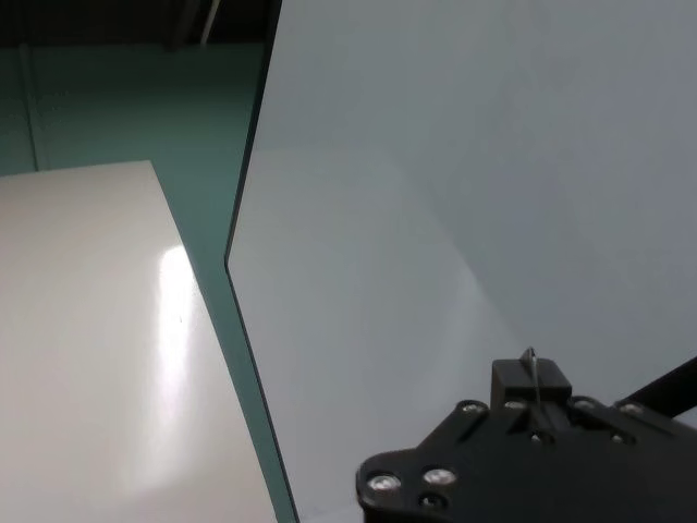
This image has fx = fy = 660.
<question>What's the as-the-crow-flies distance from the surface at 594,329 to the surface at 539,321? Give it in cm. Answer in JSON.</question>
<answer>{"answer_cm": 3.7}</answer>
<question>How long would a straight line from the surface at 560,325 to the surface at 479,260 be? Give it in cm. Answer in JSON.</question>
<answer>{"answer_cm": 6.9}</answer>
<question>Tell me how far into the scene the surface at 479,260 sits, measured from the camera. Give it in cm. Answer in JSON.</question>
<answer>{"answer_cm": 37.4}</answer>
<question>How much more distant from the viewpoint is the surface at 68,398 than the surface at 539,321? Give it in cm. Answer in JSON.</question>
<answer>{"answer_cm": 93.4}</answer>
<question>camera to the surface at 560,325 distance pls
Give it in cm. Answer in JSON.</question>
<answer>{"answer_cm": 32.0}</answer>
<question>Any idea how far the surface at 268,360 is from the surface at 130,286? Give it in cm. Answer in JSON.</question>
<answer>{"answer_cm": 77.2}</answer>
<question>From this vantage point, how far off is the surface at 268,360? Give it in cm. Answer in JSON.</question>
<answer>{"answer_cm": 84.0}</answer>
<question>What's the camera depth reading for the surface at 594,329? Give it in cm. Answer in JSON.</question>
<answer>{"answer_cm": 30.0}</answer>
